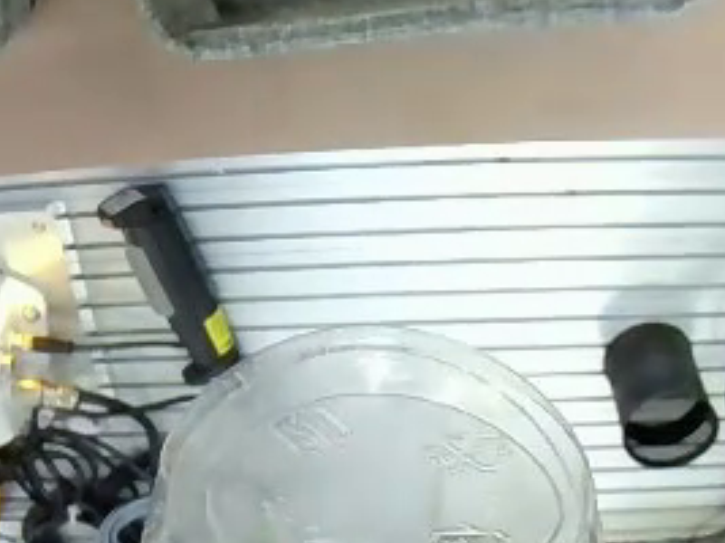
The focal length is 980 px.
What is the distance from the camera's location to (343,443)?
117 millimetres

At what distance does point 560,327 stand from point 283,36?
448mm

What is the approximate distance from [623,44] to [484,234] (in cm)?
27.1

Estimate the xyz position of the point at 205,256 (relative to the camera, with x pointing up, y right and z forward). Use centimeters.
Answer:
(1.3, -13.1, 81.5)

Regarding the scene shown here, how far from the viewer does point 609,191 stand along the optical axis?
0.77 m

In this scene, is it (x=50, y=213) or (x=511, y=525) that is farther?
(x=50, y=213)

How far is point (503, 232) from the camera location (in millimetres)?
793

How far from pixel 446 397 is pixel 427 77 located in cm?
46.1

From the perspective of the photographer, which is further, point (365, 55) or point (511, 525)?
point (365, 55)

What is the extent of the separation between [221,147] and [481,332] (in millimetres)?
334

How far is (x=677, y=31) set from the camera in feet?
1.78

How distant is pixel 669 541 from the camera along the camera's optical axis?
983mm

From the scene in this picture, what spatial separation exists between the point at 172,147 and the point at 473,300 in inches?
12.98

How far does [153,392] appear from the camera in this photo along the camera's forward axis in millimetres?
865

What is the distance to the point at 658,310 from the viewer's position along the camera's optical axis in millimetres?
825

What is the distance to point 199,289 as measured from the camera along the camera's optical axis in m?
0.79

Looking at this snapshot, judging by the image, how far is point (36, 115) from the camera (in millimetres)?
583

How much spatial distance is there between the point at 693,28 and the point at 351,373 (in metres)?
0.48

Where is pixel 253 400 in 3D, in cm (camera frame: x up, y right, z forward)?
(-1.6, -1.4, 12.3)

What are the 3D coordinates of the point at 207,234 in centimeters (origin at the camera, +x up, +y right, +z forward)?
(3.1, -12.7, 80.4)

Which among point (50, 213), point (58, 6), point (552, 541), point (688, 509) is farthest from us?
point (688, 509)

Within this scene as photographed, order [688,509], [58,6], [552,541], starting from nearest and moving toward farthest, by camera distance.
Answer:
1. [552,541]
2. [58,6]
3. [688,509]
